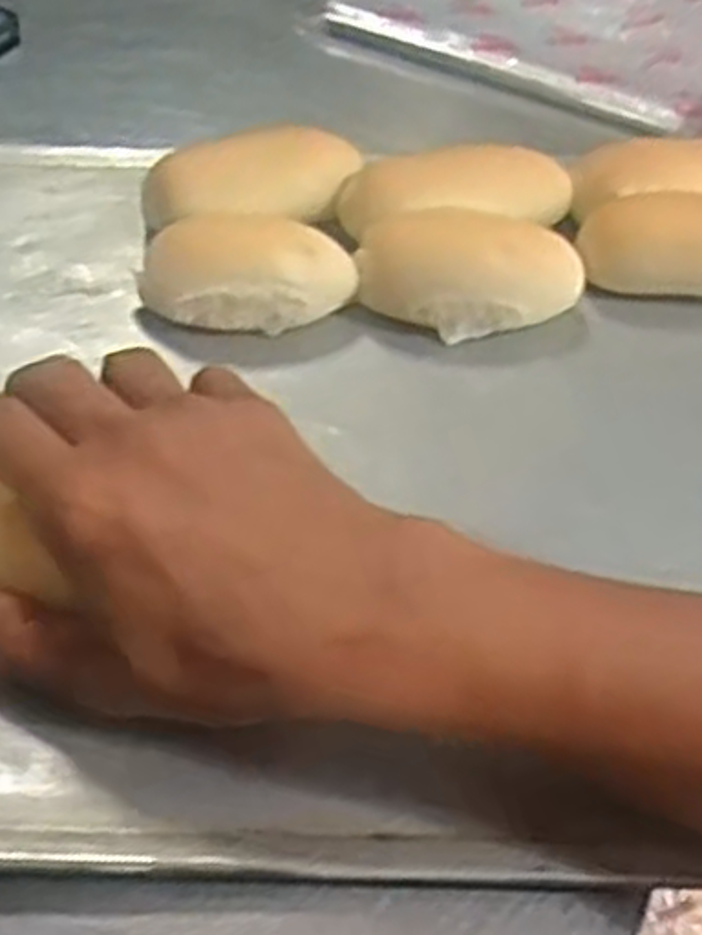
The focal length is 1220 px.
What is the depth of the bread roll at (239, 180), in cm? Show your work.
Endpoints: (142, 185), (360, 170)
Physical size ≈ 8.9 cm
Size in pixels = √((360 − 142)² + (185 − 170)²) = 219 px
Distance = focal length × physical size / size in pixels = 1220 × 8.9 / 219 = 49.6 cm
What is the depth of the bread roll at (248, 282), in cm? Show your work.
Endpoints: (141, 264), (358, 285)
Physical size ≈ 8.3 cm
Size in pixels = √((358 − 141)² + (285 − 264)²) = 218 px
Distance = focal length × physical size / size in pixels = 1220 × 8.3 / 218 = 46.4 cm
